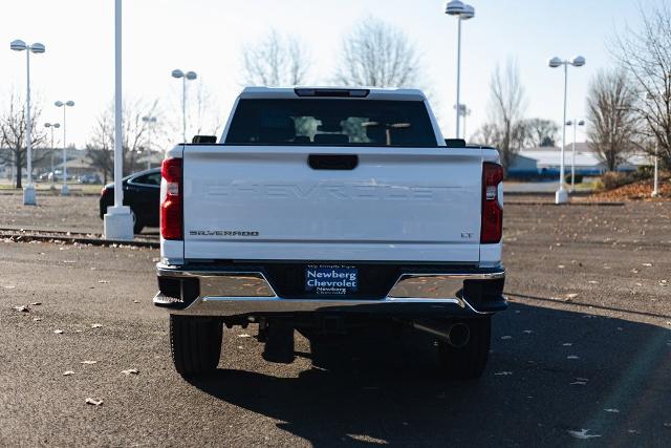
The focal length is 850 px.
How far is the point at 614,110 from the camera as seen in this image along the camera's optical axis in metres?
57.2

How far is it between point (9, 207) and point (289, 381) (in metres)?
29.2

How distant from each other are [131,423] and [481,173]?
253cm

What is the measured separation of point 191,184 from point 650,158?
1532 inches

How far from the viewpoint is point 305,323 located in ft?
17.1

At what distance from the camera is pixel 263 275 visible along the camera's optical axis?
5027 millimetres

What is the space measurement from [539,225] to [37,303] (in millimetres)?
16271

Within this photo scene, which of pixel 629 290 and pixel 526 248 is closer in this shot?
pixel 629 290

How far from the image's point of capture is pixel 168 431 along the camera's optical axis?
189 inches

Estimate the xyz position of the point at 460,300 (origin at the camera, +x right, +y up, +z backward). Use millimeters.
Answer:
(751, -459, -5082)

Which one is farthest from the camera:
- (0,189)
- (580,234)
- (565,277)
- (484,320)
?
(0,189)

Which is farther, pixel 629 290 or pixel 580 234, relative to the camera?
pixel 580 234

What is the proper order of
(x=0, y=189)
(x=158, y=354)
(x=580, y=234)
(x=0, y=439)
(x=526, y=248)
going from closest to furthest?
(x=0, y=439) → (x=158, y=354) → (x=526, y=248) → (x=580, y=234) → (x=0, y=189)

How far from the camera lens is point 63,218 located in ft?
81.1

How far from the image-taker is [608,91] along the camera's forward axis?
2419 inches

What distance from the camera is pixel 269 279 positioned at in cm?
506

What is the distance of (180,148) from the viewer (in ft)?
16.5

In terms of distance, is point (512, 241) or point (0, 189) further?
point (0, 189)

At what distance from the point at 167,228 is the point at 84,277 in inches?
271

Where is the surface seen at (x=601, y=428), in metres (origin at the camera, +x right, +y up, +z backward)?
(1.55, -1.19, -4.94)

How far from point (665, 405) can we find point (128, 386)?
11.7 feet

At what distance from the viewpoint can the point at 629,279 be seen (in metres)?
11.7

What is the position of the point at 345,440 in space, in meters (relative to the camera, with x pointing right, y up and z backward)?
(0.05, -1.19, -4.68)
